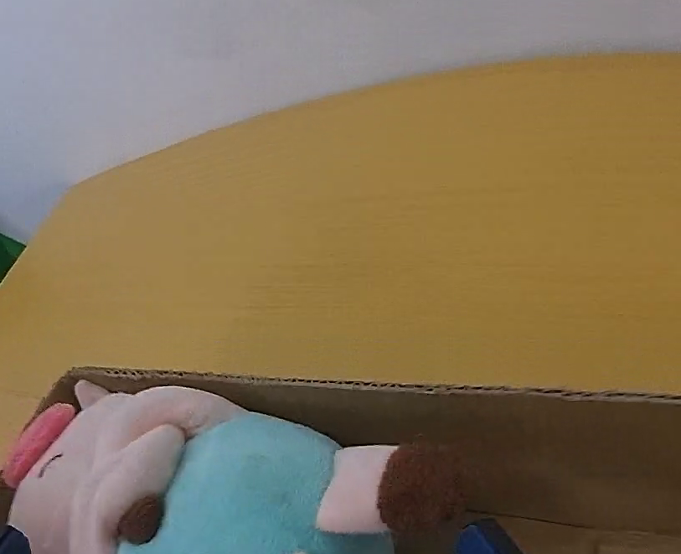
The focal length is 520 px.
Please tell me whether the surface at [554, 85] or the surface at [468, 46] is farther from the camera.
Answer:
the surface at [468, 46]
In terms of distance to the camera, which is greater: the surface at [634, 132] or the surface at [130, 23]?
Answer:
the surface at [130, 23]
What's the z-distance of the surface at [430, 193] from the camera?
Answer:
around 317 millimetres
